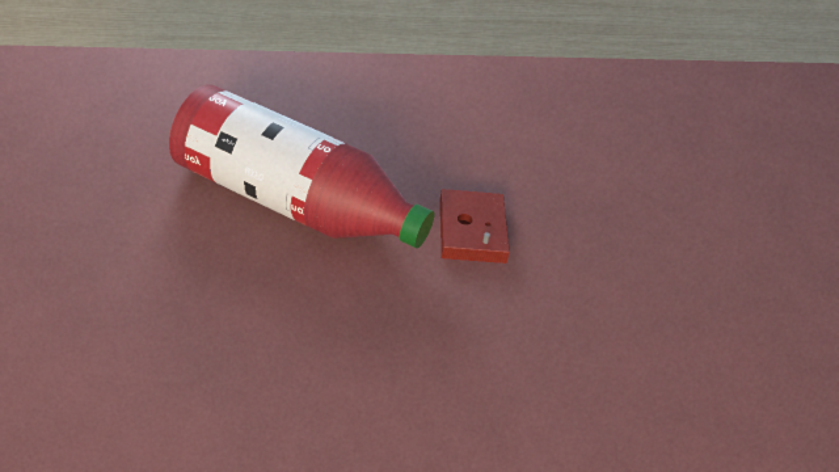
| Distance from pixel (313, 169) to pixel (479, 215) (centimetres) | 14.0 centimetres |
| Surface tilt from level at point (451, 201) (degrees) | 0° |
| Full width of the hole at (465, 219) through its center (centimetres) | 1.2 centimetres |
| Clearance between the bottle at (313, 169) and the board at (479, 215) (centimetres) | 1.6 centimetres |
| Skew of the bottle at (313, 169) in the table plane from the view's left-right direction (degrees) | 28° |
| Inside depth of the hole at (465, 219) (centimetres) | 0.7 centimetres |
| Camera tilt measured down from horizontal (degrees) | 45° |
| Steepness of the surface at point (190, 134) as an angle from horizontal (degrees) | 57° |
